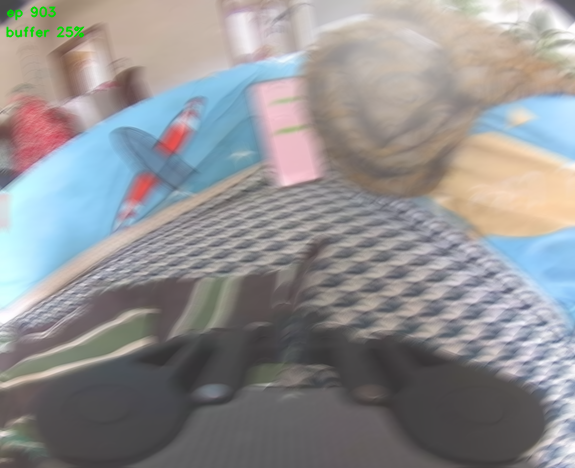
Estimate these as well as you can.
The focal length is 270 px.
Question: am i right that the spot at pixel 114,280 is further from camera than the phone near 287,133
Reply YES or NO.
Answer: NO

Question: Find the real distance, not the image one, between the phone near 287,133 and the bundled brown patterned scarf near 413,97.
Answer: ~0.227 m

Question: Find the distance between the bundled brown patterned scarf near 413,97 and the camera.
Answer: ~0.151 m

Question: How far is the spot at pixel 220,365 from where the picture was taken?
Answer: ~0.067 m

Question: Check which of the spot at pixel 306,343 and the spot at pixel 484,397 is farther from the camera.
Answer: the spot at pixel 306,343

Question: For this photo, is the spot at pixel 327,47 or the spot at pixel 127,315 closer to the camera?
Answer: the spot at pixel 327,47

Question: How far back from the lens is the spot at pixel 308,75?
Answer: ~0.175 m

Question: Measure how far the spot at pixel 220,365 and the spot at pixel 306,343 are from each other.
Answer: ~0.034 m

